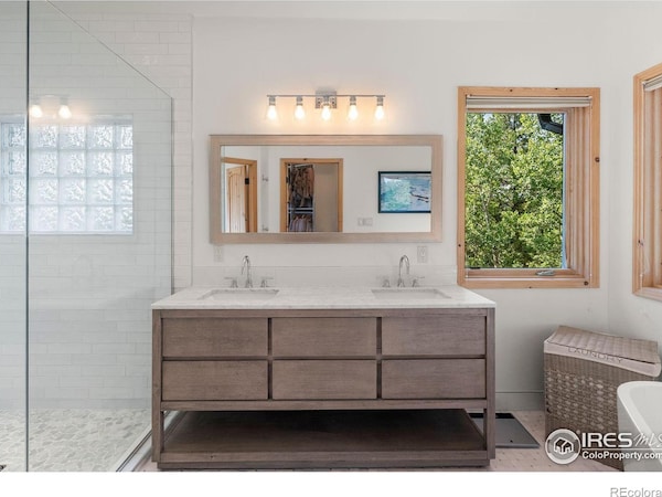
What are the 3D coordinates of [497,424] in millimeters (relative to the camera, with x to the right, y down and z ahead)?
(1004, 1065, 2670)

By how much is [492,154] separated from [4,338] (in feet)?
9.61

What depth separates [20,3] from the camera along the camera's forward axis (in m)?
1.67

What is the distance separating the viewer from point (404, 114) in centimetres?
284

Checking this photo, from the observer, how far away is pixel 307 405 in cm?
218

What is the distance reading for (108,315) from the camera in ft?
7.03

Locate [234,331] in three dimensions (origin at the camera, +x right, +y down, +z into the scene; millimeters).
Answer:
(-481, 415, 2188)

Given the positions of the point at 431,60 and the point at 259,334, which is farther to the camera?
the point at 431,60

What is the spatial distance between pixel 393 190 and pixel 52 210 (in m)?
1.88

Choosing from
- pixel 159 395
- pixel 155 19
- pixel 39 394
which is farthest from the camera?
pixel 155 19

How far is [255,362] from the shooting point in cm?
219

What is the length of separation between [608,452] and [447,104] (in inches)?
85.1

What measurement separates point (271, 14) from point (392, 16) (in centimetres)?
76

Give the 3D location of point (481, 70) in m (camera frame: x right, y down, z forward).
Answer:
(0.97, -1.15, 2.85)

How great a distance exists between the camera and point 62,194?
182cm

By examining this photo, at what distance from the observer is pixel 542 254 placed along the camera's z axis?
3066mm

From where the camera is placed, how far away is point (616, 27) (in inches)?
109

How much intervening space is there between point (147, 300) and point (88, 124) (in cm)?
100

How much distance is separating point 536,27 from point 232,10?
1.94 meters

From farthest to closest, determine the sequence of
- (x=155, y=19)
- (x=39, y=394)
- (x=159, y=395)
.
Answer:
(x=155, y=19), (x=159, y=395), (x=39, y=394)

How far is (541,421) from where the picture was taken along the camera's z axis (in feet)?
8.98

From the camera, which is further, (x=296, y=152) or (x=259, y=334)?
(x=296, y=152)

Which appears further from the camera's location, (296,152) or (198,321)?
(296,152)
